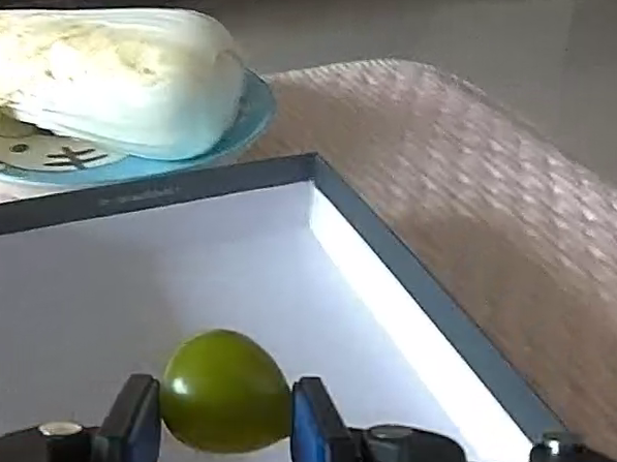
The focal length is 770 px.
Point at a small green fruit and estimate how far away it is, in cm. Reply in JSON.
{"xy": [225, 395], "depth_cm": 14.6}
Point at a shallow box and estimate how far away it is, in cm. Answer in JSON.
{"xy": [87, 287], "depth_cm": 34.4}
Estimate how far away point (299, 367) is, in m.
0.31
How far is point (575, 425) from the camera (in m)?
0.28
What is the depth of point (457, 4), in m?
2.47
